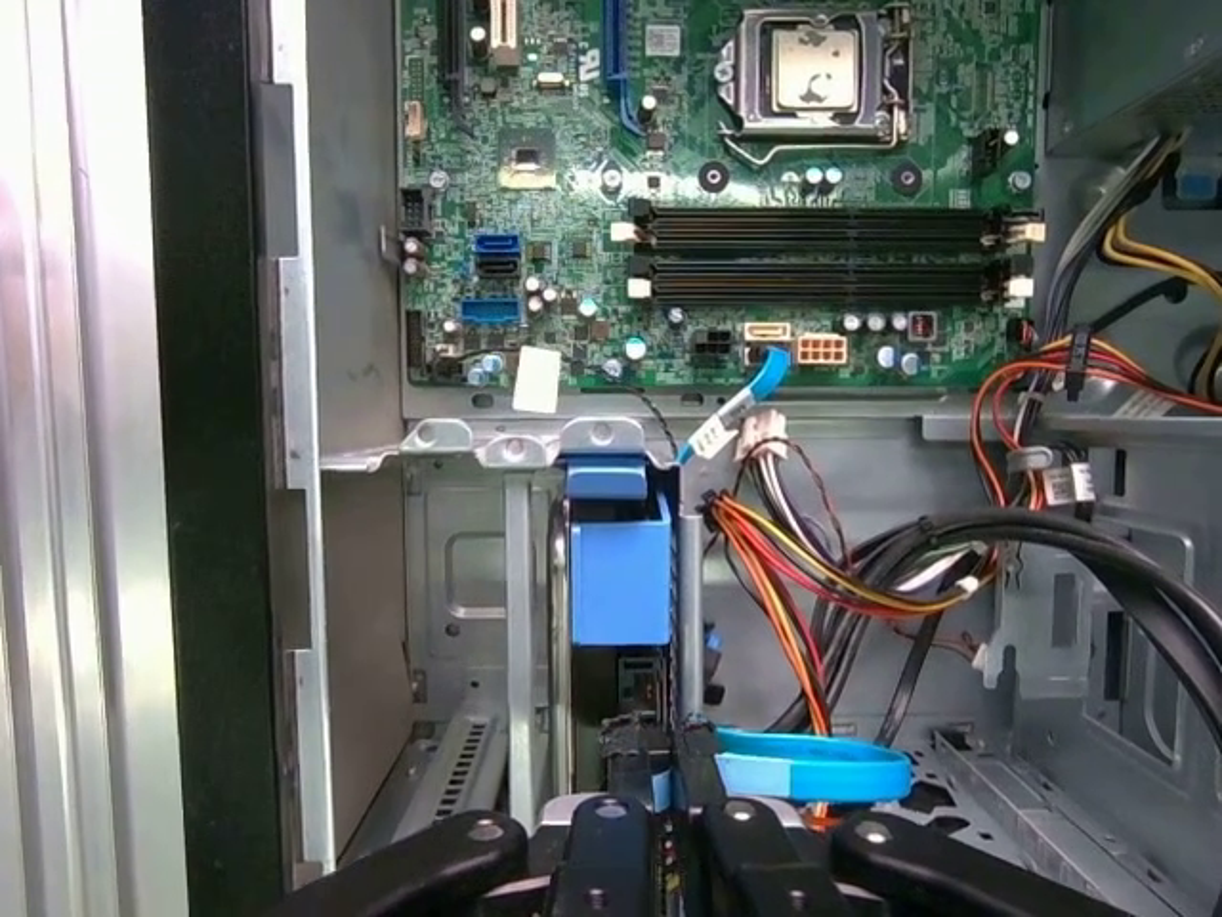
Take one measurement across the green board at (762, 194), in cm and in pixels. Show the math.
True size ≈ 23.8 cm
Edges: (428, 194), (1030, 194)
Size in pixels = 1030 − 428 = 602 px
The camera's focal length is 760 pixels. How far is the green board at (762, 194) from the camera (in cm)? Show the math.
Distance = focal length × true size / size in pixels = 760 × 23.8 / 602 = 30.0 cm
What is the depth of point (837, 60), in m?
0.290
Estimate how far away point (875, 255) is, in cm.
29.6
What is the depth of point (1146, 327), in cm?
31.3
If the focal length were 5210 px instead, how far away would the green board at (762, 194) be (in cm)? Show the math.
Distance = focal length × true size / size in pixels = 5210 × 23.8 / 602 = 206.0 cm
